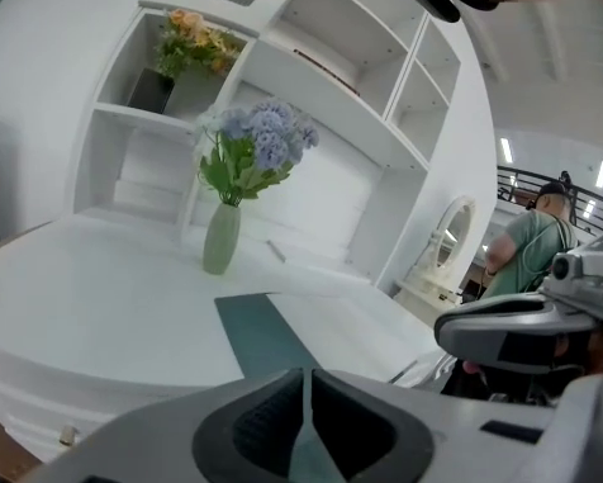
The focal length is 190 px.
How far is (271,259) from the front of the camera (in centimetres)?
55.9

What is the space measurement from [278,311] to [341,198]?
0.662 m

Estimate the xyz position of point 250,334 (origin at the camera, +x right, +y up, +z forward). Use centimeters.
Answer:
(-6.6, -11.4, 21.7)

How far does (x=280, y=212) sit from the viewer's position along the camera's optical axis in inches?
29.33

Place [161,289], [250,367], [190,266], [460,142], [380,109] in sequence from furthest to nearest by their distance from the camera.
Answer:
[460,142]
[380,109]
[190,266]
[161,289]
[250,367]

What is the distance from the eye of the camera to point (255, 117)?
227 mm

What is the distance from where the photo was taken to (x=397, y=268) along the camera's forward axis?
117.8 cm

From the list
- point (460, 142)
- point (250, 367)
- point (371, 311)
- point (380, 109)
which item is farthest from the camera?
point (460, 142)

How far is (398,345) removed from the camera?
311 mm

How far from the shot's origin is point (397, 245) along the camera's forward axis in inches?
28.19

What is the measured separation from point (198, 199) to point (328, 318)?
21.82 inches

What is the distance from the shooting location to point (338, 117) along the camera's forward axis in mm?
603

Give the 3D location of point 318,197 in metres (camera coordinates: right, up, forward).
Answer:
(0.069, 0.184, 0.793)

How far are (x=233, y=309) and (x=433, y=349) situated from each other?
1.518 ft

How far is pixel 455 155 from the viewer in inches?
42.53

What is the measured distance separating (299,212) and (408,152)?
462 millimetres

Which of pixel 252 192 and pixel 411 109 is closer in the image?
pixel 252 192

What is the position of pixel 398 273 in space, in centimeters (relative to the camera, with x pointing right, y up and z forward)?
(66.2, -20.2, 120.3)

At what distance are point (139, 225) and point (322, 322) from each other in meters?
0.497

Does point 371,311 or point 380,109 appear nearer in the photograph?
point 371,311

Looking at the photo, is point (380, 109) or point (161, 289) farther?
point (380, 109)

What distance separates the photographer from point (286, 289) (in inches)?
15.48

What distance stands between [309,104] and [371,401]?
0.747 meters
